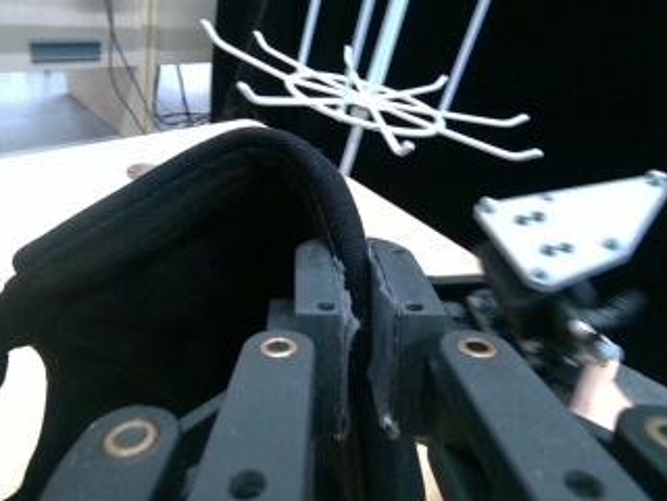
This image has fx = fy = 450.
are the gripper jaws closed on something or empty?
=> They're closed on the edge of a black fabric item.
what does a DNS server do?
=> Translates domain names into IP addresses
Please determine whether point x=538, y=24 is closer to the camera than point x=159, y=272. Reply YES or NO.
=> NO
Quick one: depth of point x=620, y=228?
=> about 0.193 metres
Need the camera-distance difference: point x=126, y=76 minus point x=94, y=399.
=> about 1.373 metres
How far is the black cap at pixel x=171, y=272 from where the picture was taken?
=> about 0.148 metres
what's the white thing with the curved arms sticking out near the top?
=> It's a white rack with upturned hooks radiating from its center, likely for hanging things.
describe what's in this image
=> A dark gripper pinches a black fabric item over a pale table, with a white hook rack behind it and a metal plate on a dark mechanism to the right.
